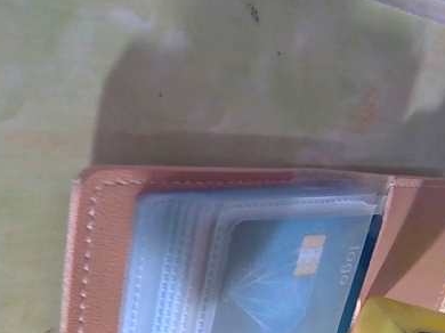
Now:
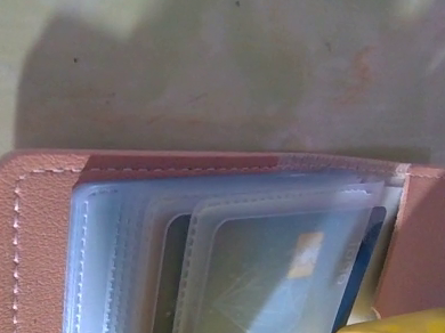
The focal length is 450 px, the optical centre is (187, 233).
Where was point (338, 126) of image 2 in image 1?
[349, 150]
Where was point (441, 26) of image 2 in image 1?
[433, 71]
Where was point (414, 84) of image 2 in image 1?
[411, 118]
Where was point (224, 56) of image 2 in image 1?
[266, 94]
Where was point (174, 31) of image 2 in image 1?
[231, 74]
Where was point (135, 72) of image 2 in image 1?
[201, 105]
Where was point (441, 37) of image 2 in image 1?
[432, 79]
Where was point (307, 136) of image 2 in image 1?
[325, 158]
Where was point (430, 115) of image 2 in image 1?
[423, 143]
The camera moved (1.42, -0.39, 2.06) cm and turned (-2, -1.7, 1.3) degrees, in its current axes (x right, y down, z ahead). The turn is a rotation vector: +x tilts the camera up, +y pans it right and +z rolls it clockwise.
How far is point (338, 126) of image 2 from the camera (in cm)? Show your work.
Same point in image 1: (349, 150)
Lens distortion: small
Corrected for the turn = (349, 150) rotated by (2, 1.7, -1.3) degrees = (363, 129)
Shift in x = 363 − 338 = 25 px
Pixels from centre = 363 − 187 = 176 px
Depth = (focal length × move right − pixels from centre × move ahead) / shift = (450 × 1.42 − 176 × 2.06) / 25 = (639 − 362.56) / 25 = 276.44 / 25 = 11.1 cm
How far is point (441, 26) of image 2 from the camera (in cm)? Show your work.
Same point in image 1: (433, 71)
Lens distortion: small
Corrected for the turn = (433, 71) rotated by (2, 1.7, -1.3) degrees = (450, 44)
Shift in y = 44 − 26 = 18 px
Pixels from centre = 44 − 233 = -189 px
Depth = (focal length × move down − pixels from centre × move ahead) / shift = (450 × (-0.39) − (-189) × 2.06) / 18 = (-175.5 − (-389.34)) / 18 = 213.84 / 18 = 11.9 cm
